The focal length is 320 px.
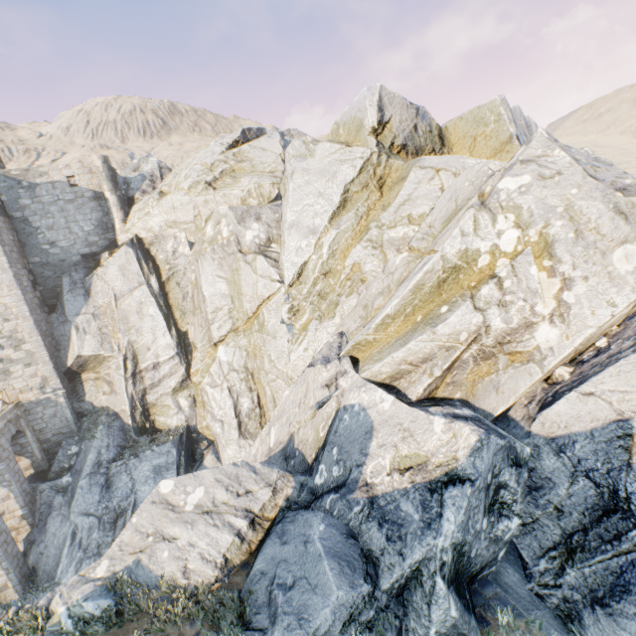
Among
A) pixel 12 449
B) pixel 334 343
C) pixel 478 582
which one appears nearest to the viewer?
pixel 478 582

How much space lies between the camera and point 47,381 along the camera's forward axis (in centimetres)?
2052

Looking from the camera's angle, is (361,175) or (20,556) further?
(20,556)

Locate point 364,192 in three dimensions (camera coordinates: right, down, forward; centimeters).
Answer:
(218, -593, 1500)

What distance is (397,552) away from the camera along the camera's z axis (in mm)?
5082

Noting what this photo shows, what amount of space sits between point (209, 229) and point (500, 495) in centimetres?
1945

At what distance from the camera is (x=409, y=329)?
27.9 ft

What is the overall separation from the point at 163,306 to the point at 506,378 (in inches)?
795

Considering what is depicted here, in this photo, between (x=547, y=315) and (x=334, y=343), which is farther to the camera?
(x=334, y=343)

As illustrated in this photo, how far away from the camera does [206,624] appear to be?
5.54 metres

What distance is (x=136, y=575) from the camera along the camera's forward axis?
6449 millimetres

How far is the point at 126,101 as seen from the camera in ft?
262

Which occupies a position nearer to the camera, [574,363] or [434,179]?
[574,363]

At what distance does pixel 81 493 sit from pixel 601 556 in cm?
2291

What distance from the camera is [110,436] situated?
779 inches

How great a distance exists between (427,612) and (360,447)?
2968mm

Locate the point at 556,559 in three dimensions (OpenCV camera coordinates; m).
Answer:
(3.90, 3.97, 5.21)

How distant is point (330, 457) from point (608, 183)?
29.1 feet

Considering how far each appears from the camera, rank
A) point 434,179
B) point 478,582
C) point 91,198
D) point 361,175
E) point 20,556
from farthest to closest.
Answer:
1. point 91,198
2. point 20,556
3. point 361,175
4. point 434,179
5. point 478,582

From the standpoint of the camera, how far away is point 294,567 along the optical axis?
5613 millimetres

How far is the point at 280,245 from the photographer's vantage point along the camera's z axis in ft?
53.7

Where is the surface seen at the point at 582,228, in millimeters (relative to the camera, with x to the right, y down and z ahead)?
(5501, -1868, 6605)

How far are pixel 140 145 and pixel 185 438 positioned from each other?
75139 mm
